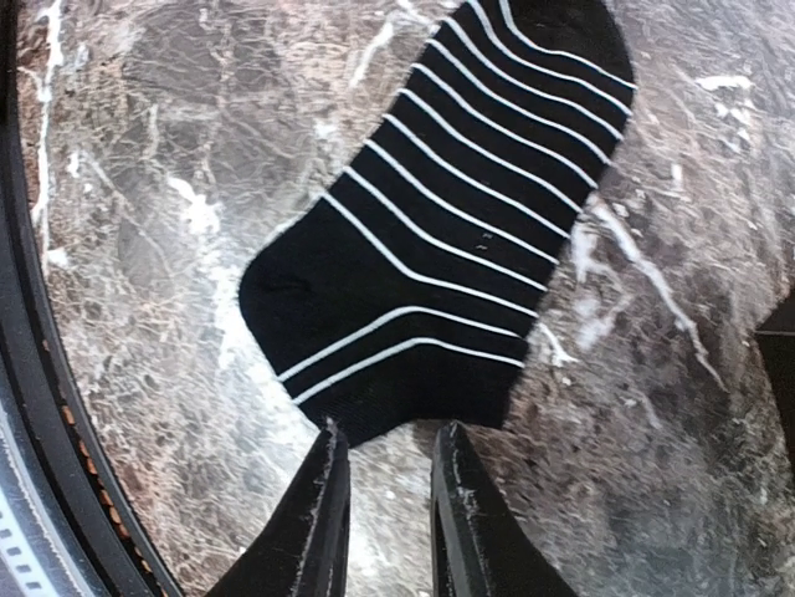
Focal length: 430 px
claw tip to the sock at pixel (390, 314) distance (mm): 62
